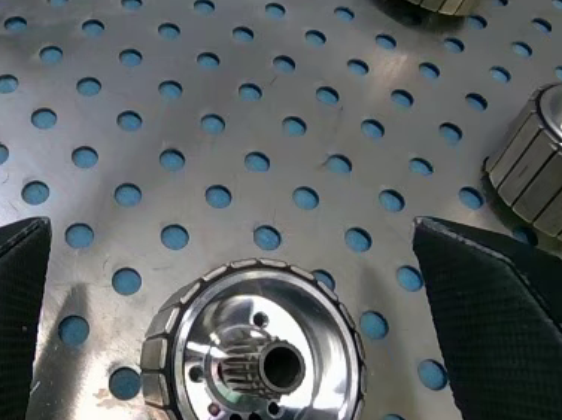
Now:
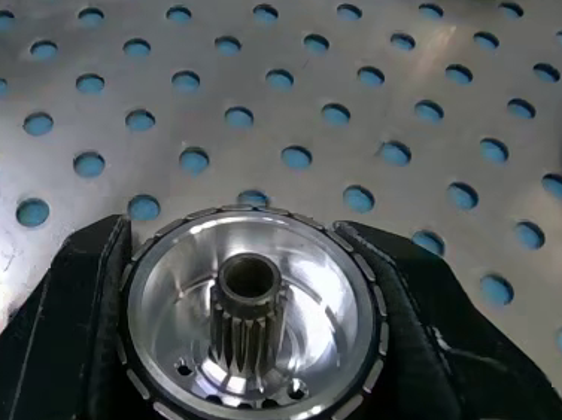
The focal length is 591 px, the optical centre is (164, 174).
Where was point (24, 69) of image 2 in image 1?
[33, 69]
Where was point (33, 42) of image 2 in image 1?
[42, 46]
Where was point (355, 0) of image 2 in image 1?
[322, 28]
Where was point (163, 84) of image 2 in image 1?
[150, 90]
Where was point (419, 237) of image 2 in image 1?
[353, 233]
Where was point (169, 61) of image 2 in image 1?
[157, 71]
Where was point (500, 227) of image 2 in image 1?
hidden
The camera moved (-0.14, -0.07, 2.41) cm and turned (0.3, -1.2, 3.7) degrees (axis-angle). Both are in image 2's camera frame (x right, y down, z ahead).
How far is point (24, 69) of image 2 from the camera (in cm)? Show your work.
In image 1: (33, 69)
Lens distortion: small
With the camera's turn undone = (33, 69) rotated by (-0.3, 1.2, -3.7) degrees = (40, 81)
Disparity in x = 40 - 24 = 16 px
Pixels from centre = 40 - 164 = -124 px
Depth = (focal length * move right - pixels from centre * move ahead) / disparity = (591 * (-0.14) - (-124) * 2.41) / 16 = (-82.74 - (-298.84)) / 16 = 216.1 / 16 = 13.5 cm
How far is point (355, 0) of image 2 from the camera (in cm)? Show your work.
In image 1: (322, 28)
Lens distortion: small
With the camera's turn undone = (322, 28) rotated by (-0.3, 1.2, -3.7) degrees = (325, 20)
Disparity in x = 325 - 355 = -30 px
Pixels from centre = 325 - 164 = 161 px
Depth = (focal length * move right - pixels from centre * move ahead) / disparity = (591 * (-0.14) - 161 * 2.41) / (-30) = (-82.74 - 388.01) / (-30) = -470.75 / (-30) = 15.7 cm
